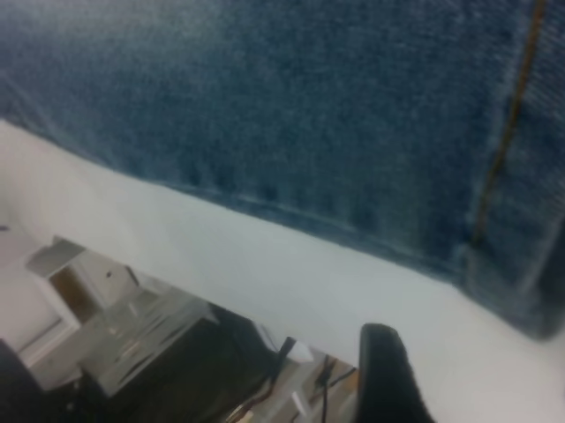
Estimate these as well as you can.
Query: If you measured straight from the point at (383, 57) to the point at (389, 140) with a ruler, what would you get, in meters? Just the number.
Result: 0.020
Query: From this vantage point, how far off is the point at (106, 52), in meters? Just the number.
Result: 0.178
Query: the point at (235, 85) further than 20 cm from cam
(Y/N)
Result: N
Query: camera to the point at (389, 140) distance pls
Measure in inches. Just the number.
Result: 4.8
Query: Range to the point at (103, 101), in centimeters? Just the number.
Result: 19.9
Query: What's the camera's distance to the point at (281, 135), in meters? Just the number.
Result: 0.144
